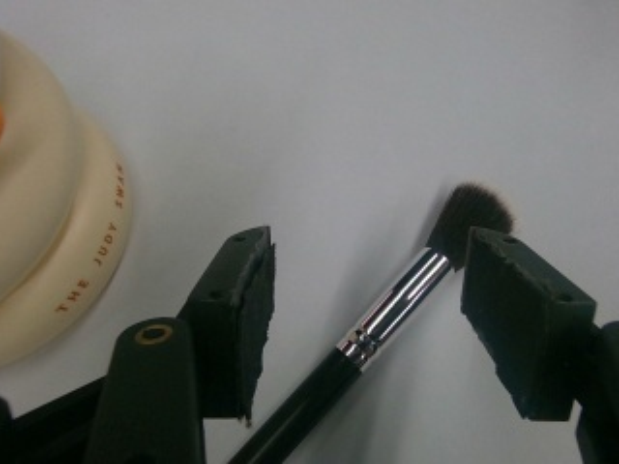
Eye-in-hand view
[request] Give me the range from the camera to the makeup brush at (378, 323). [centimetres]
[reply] about 13.6 centimetres
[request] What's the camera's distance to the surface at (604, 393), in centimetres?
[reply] about 5.8 centimetres
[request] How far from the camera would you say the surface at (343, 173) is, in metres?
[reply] about 0.171 metres
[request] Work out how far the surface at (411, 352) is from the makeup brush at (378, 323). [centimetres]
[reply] about 2.0 centimetres
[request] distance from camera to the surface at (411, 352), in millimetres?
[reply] about 144 millimetres
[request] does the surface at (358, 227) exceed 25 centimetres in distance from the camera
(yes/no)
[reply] no
